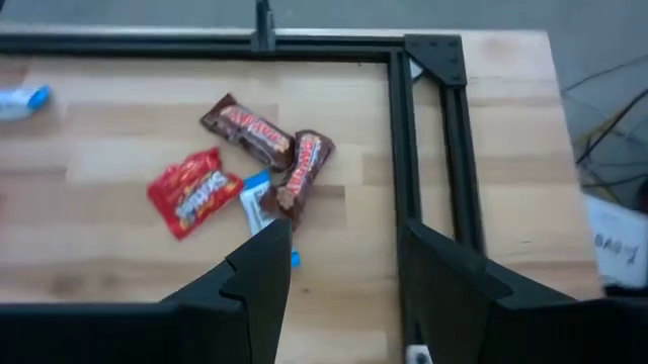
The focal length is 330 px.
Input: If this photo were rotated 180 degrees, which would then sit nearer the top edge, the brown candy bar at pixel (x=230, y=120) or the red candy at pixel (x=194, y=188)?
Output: the red candy
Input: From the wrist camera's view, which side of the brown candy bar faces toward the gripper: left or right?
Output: right
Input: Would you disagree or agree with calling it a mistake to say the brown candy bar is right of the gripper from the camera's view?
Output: agree
